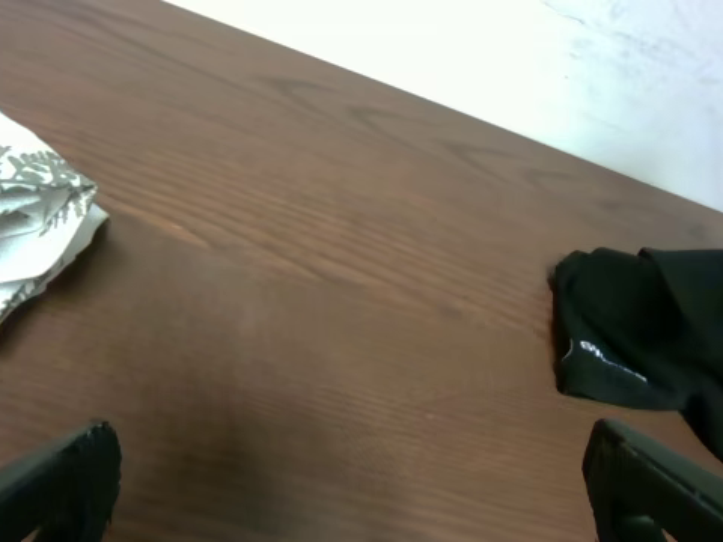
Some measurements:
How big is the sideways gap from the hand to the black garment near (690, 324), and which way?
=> Should be 24.0 centimeters right.
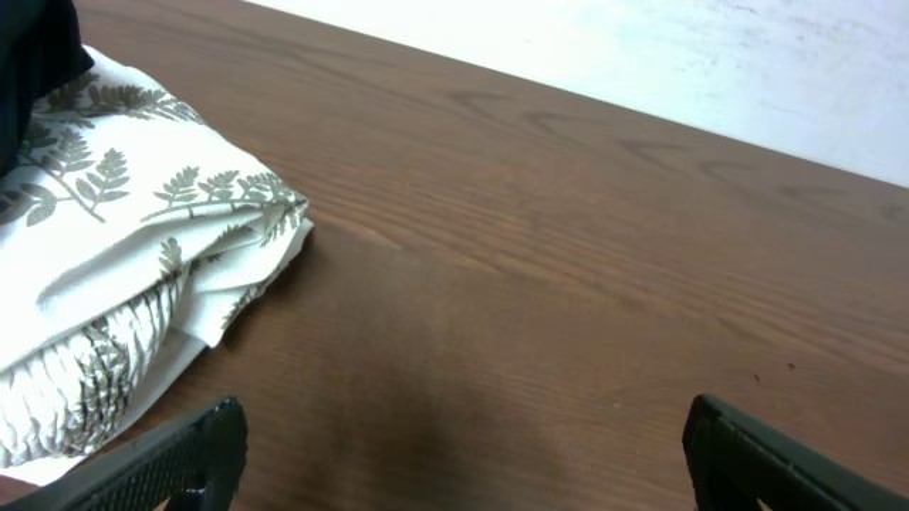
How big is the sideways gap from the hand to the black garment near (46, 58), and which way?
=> Should be 14.2 centimeters left.
